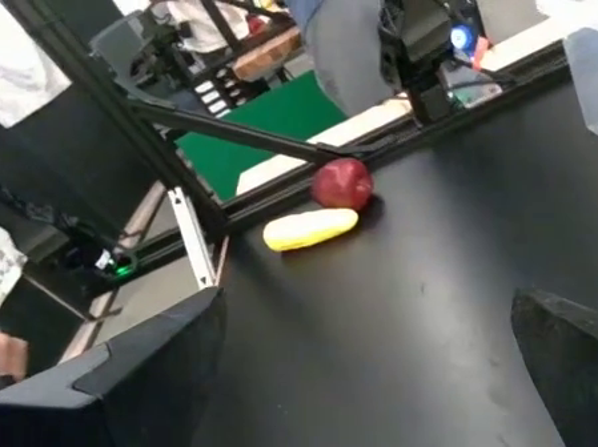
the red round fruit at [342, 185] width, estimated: 7.3 centimeters
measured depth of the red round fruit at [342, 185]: 51.9 centimeters
